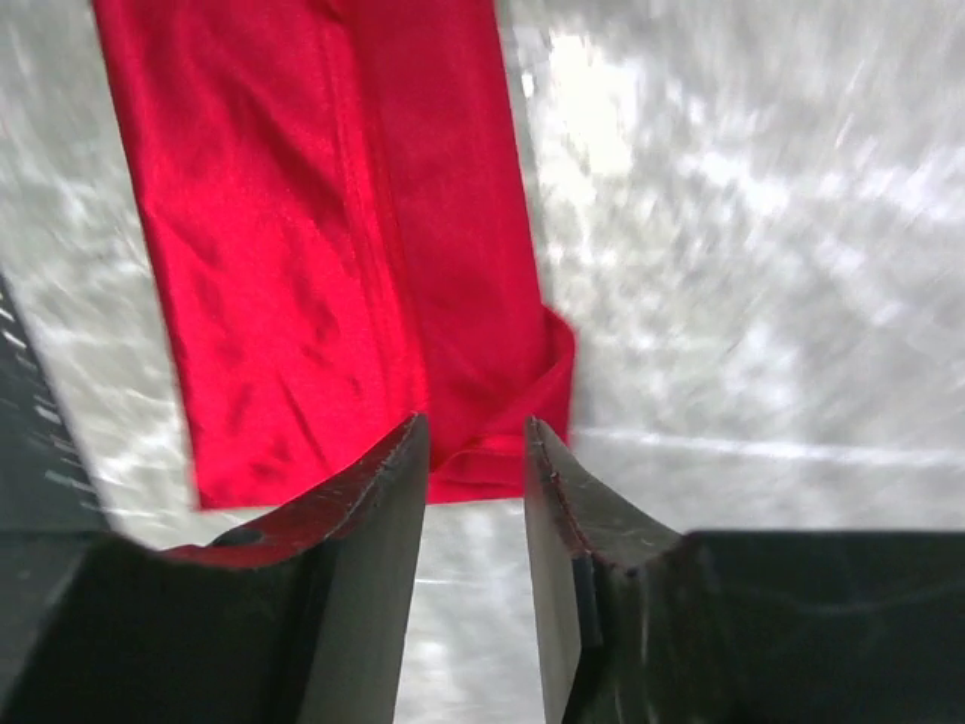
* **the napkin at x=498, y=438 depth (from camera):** 24.5 cm
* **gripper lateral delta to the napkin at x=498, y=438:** right by 0.7 cm
